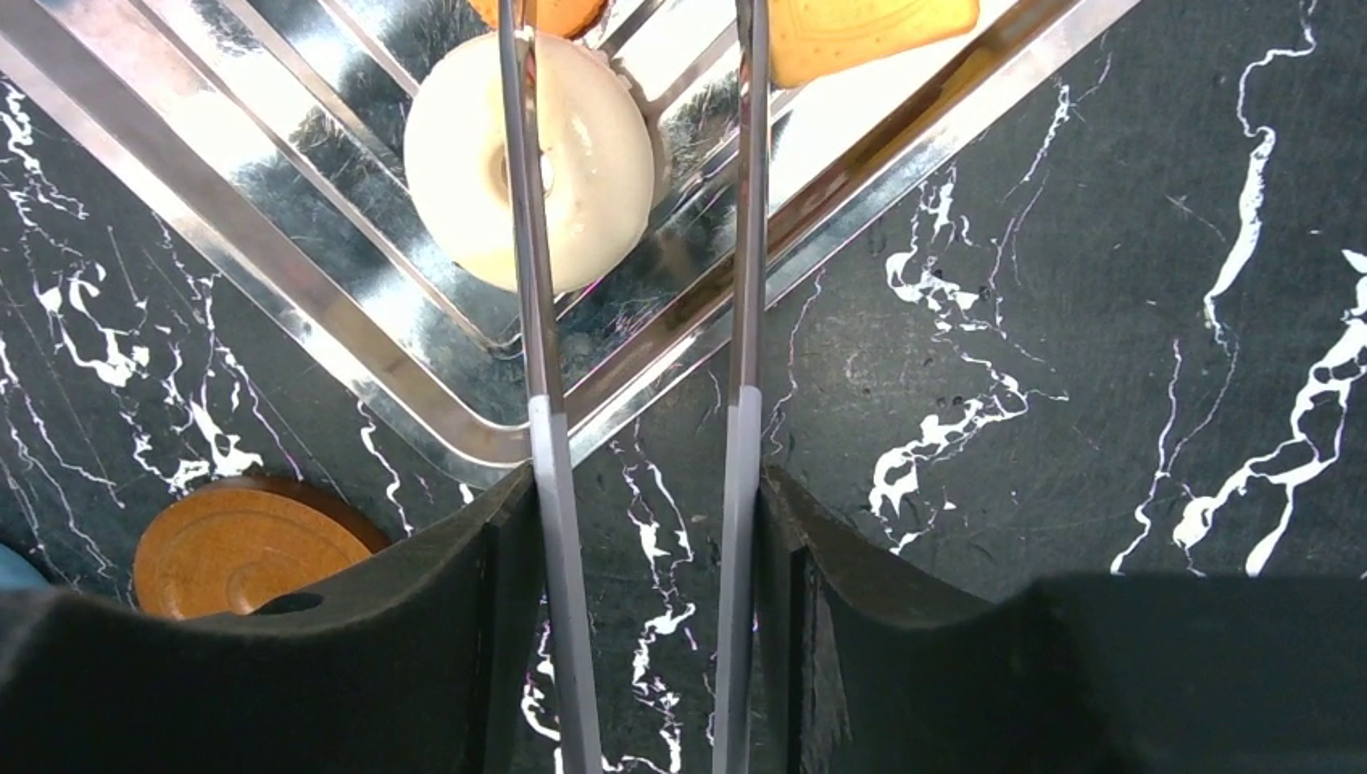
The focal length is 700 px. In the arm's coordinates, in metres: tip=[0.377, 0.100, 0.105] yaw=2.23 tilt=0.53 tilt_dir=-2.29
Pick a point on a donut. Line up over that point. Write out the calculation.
Donut: pixel (590, 124)
Spot straight below the gripper: (684, 363)
Offset right in the image ≈ -0.020 m
Offset up in the image ≈ 0.072 m
Image right, in the arm's axes = (cos(yaw), sin(yaw)) = (cos(2.23), sin(2.23)) = (-0.612, 0.790)
Image up, in the arm's axes = (-sin(yaw), cos(yaw)) = (-0.790, -0.612)
Move = offset right × image right + offset up × image up = -0.020 × (-0.612, 0.790) + 0.072 × (-0.790, -0.612) = (-0.045, -0.060) m
Target = tip + move = (0.377, 0.100) + (-0.045, -0.060) = (0.332, 0.040) m
Length of the move = √((-0.045)² + (-0.060)²) = 0.075 m
Lined up before the move (within 0.02 m)? 0.075 ≥ 0.02, so no
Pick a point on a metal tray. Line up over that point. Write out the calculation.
Metal tray: pixel (234, 100)
Spot straight below the gripper: (684, 363)
Offset right in the image ≈ -0.139 m
Offset up in the image ≈ 0.080 m
Image right, in the arm's axes = (cos(yaw), sin(yaw)) = (cos(2.23), sin(2.23)) = (-0.612, 0.790)
Image up, in the arm's axes = (-sin(yaw), cos(yaw)) = (-0.790, -0.612)
Move = offset right × image right + offset up × image up = -0.139 × (-0.612, 0.790) + 0.080 × (-0.790, -0.612) = (0.022, -0.159) m
Target = tip + move = (0.377, 0.100) + (0.022, -0.159) = (0.399, -0.059) m
Length of the move = √(0.022² + (-0.159)²) = 0.161 m
Lined up before the move (within 0.02 m)? 0.161 ≥ 0.02, so no
